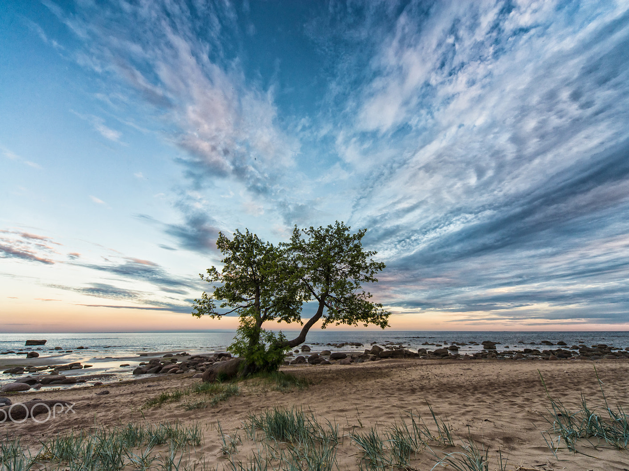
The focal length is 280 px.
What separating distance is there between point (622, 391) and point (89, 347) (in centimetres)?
7626

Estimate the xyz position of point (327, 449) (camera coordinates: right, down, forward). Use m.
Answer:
(0.20, 3.41, 4.31)

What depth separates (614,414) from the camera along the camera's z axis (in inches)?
213

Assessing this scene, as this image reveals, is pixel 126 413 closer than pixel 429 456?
No

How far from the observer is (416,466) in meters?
3.79

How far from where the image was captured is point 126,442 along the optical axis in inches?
209

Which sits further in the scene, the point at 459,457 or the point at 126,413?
the point at 126,413

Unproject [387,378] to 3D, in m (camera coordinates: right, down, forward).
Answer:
(4.00, 7.97, 15.03)

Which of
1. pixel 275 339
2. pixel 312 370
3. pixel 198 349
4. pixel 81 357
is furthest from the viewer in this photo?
pixel 198 349

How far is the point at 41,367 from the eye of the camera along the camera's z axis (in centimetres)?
2887

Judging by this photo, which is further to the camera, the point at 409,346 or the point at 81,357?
the point at 409,346

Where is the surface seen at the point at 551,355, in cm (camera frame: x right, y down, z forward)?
(2814, 1457, 3223)

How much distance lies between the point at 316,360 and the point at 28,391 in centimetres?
2201

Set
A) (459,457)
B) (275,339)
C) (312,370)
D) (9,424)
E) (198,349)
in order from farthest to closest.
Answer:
(198,349) → (312,370) → (275,339) → (9,424) → (459,457)

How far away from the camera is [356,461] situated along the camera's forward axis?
4.09 m

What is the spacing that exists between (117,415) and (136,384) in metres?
10.6

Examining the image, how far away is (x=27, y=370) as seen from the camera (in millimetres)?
26199

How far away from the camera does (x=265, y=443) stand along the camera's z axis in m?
5.01

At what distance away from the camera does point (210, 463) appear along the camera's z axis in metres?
4.45

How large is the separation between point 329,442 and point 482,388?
9565 mm

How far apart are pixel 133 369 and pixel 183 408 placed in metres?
22.9

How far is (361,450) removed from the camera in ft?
14.3

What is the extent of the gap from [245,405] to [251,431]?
456 centimetres
